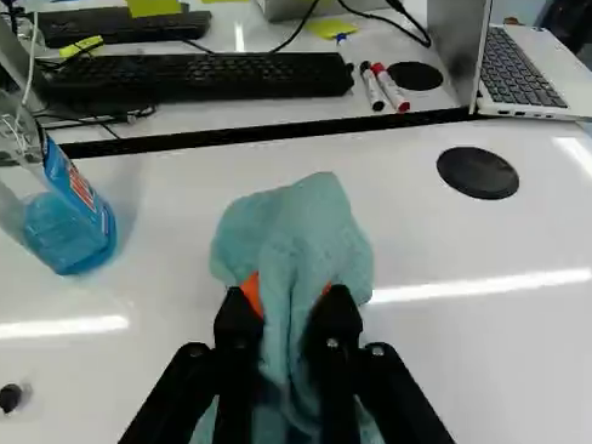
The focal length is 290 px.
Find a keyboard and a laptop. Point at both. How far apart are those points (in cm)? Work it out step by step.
Keyboard: at (201, 74), depth: about 42.2 cm
Laptop: at (540, 72), depth: about 44.7 cm
Difference across the image: about 52.4 cm
Depth difference = 44.7 - 42.2 = 2.5 cm
Total distance = sqrt(difference across the image^2 + depth difference^2) = sqrt(52.4^2 + 2.5^2) = 52.5 cm
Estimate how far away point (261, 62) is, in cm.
44.8
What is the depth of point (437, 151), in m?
0.369
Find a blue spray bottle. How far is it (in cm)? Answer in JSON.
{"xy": [68, 218], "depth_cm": 23.2}
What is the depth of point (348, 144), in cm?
37.9
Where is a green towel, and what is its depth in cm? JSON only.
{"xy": [291, 231], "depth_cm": 13.6}
